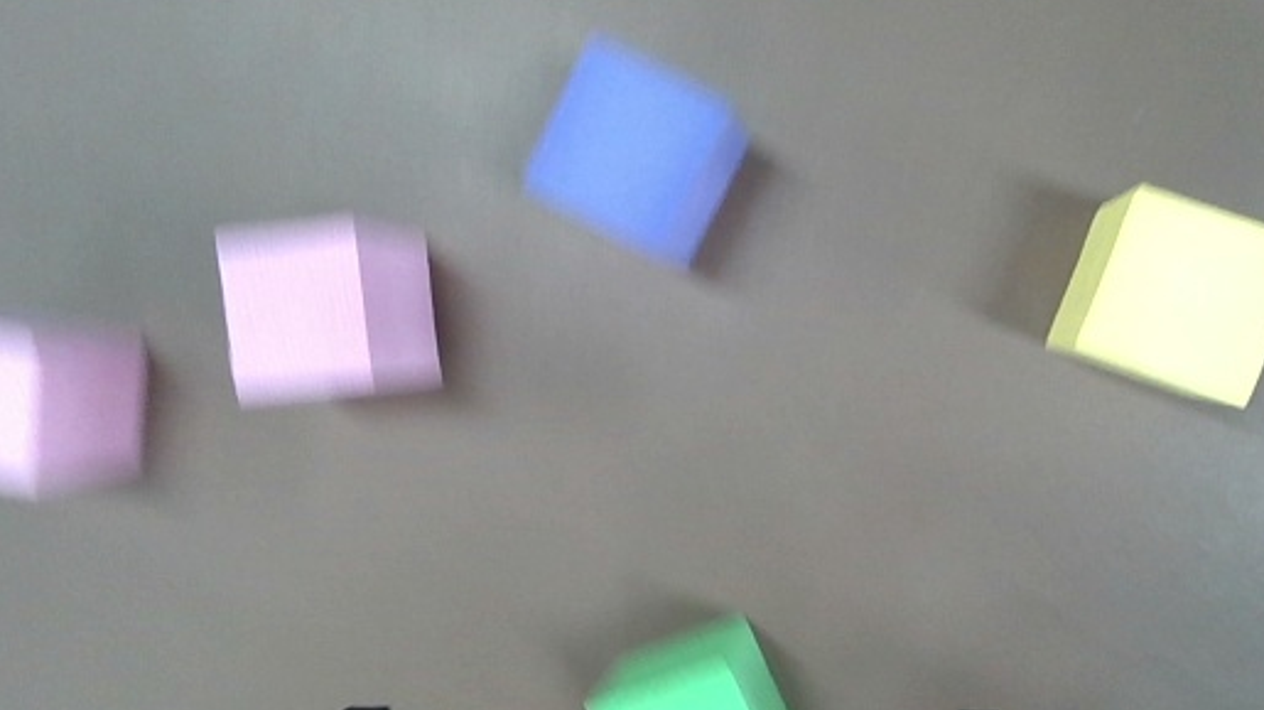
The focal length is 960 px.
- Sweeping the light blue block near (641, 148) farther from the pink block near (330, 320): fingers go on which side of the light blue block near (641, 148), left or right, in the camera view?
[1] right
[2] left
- [2]
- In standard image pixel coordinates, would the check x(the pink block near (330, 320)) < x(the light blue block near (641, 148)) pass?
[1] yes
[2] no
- [1]
